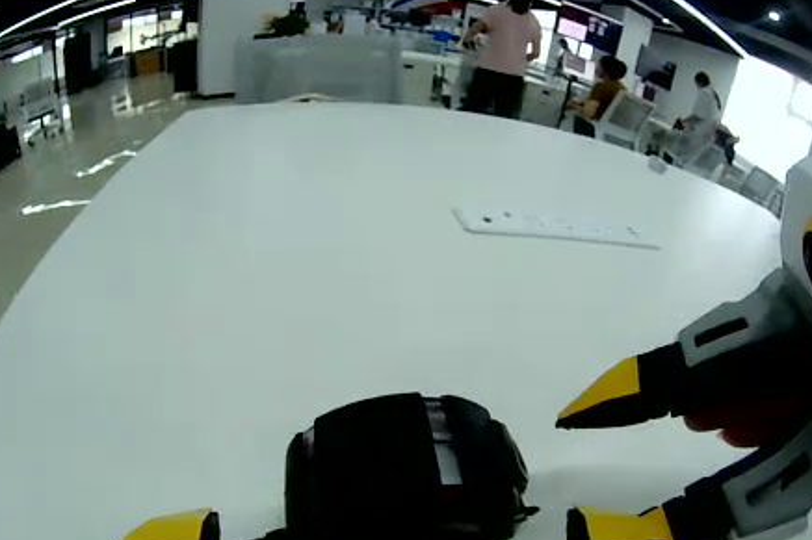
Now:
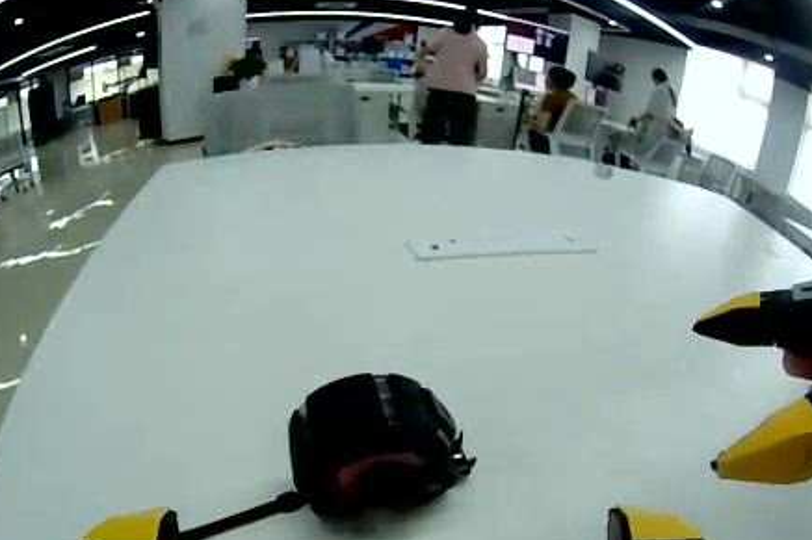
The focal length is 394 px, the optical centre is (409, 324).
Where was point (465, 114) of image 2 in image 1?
[511, 94]
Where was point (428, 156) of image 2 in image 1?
[476, 125]
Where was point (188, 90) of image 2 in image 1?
[227, 45]
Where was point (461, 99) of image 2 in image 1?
[508, 78]
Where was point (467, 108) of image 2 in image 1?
[513, 88]
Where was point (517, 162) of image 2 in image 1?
[570, 142]
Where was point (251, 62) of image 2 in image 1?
[294, 20]
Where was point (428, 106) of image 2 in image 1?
[473, 81]
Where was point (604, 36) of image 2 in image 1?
[656, 33]
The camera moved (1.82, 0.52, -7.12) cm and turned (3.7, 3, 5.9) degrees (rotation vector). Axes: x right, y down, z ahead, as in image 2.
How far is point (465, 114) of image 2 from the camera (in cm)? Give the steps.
Same point in image 1: (511, 94)
Lens distortion: too large to triangulate
Estimated depth ≈ 279.5 cm
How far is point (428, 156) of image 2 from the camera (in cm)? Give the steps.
Same point in image 1: (476, 125)
Lens distortion: too large to triangulate
Estimated depth ≈ 87.5 cm
